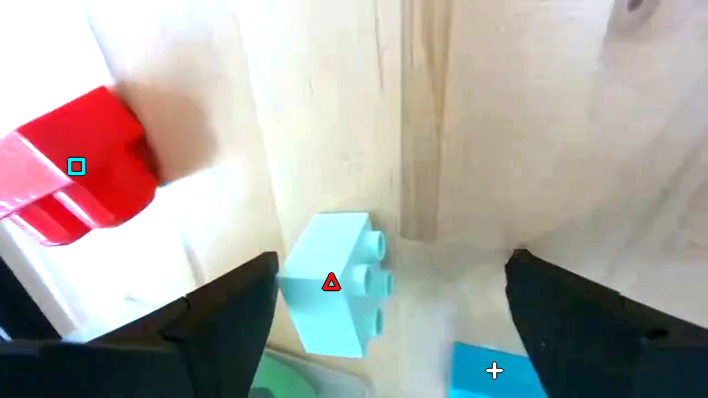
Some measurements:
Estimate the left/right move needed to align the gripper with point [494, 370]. right: 1.5 in
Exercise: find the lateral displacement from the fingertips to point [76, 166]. left: 3.6 in
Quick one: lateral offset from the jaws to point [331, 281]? left: 0.7 in
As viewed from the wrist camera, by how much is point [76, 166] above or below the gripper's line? up: 1.2 in
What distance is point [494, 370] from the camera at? 4.9 in
